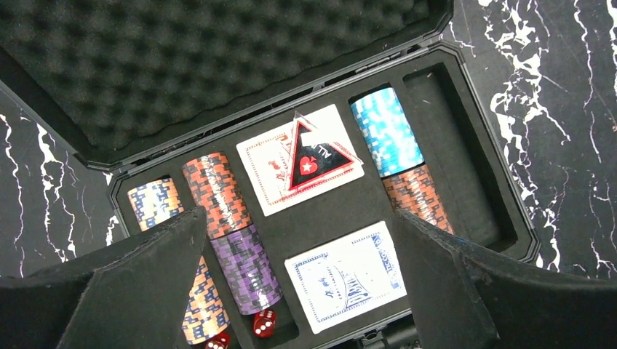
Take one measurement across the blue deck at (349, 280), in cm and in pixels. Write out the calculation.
True span ≈ 6.6 cm
Edges: (333, 240), (363, 313)
Apparent span = √((363 − 333)² + (313 − 240)²) = 79 px
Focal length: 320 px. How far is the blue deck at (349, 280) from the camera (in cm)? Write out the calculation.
Depth = focal length × true span ÷ apparent span = 320 × 6.6 ÷ 79 = 26.7 cm
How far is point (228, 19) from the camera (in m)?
0.237
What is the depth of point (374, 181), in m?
0.268
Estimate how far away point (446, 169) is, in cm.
29.2
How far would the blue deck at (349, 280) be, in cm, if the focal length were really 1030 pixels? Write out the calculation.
Depth = focal length × true span ÷ apparent span = 1030 × 6.6 ÷ 79 = 86.1 cm
